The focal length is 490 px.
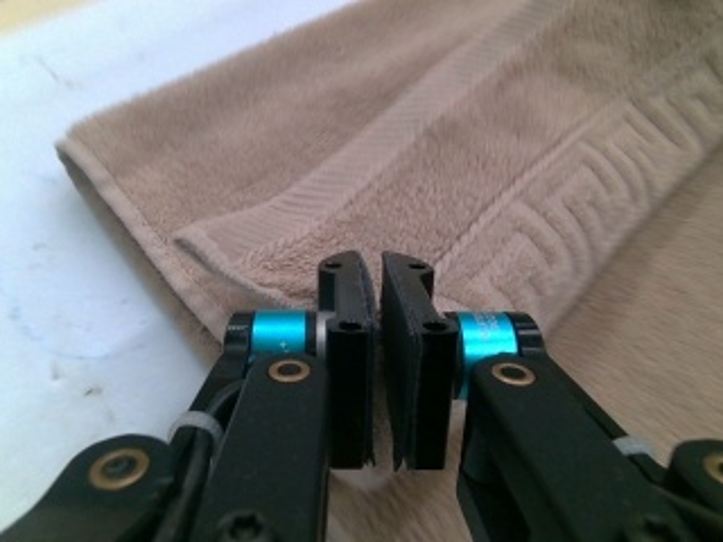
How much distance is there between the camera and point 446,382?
0.265 ft

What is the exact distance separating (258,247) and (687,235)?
0.17 meters

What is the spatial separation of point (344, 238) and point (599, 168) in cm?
10.7

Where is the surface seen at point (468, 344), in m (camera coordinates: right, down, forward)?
(0.017, 0.012, 0.082)

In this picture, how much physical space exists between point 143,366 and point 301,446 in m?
0.12

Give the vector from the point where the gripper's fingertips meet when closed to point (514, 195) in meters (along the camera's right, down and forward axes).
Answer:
(0.056, -0.036, 0.073)

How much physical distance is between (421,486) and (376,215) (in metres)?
0.09

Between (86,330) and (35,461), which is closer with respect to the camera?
(35,461)

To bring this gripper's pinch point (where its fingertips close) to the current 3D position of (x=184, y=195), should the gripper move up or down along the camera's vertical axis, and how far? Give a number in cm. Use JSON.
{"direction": "up", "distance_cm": 3.7}

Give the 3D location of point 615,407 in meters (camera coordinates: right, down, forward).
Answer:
(0.083, 0.045, 0.166)

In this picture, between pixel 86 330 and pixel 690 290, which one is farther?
pixel 690 290

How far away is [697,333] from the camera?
18.5 centimetres

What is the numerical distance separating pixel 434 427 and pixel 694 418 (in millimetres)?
129

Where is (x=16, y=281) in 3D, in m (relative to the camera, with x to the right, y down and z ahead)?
(-0.126, 0.004, 0.169)

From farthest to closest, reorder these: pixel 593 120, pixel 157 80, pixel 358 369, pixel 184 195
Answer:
pixel 157 80 → pixel 593 120 → pixel 184 195 → pixel 358 369

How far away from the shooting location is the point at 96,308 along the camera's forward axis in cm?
16.6

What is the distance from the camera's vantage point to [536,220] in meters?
0.18

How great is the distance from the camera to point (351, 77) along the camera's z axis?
0.24 meters

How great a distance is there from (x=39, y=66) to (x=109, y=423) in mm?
195

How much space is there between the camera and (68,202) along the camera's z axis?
0.19 metres

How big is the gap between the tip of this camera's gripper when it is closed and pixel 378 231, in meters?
0.07

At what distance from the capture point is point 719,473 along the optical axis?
5.7 centimetres

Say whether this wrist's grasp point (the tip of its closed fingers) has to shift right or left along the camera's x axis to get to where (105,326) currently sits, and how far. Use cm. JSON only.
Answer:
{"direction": "left", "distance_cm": 8.9}

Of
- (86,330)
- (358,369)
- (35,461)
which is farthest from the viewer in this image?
(86,330)

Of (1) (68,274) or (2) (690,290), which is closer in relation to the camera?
(1) (68,274)

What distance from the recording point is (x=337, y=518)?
0.13 m

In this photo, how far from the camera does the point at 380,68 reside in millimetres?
242
